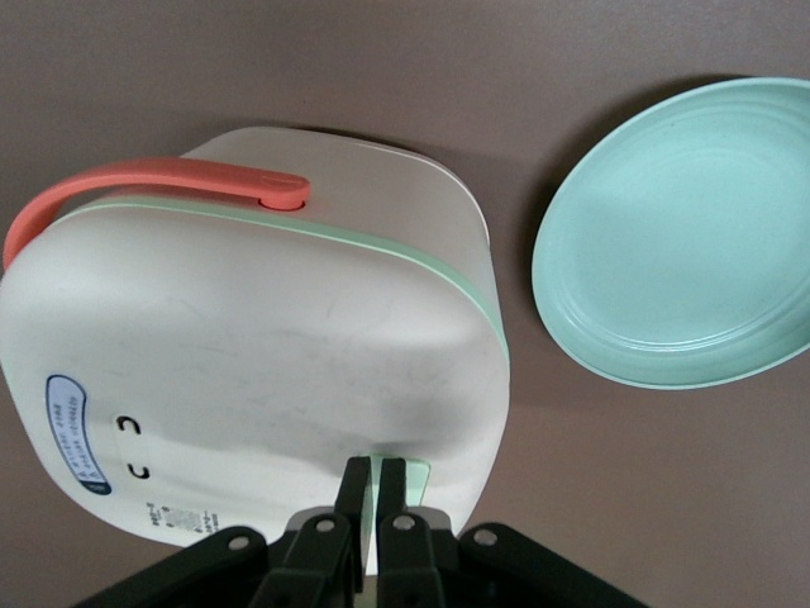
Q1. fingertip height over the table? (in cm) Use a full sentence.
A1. To bring its tips level with the table, the hand must descend 19.4 cm.

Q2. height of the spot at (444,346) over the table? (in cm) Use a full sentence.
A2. The spot at (444,346) is 17.6 cm above the table.

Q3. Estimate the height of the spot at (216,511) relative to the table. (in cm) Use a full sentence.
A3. Measured up from the table, the spot at (216,511) is at 18.6 cm.

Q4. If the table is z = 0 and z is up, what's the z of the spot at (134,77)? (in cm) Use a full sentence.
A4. Measured up from the table, the spot at (134,77) is at 0.0 cm.

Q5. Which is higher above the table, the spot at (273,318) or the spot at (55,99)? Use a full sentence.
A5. The one that's higher is the spot at (273,318).

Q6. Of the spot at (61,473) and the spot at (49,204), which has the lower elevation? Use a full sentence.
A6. The one that's lower is the spot at (49,204).

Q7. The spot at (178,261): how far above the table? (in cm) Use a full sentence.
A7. Measured up from the table, the spot at (178,261) is at 17.4 cm.

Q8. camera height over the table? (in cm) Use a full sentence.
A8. The camera is 29.8 cm above the table.

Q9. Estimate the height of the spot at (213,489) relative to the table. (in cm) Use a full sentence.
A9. Relative to the table, the height of the spot at (213,489) is 18.6 cm.

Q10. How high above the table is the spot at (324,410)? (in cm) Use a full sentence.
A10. The spot at (324,410) is 18.6 cm above the table.

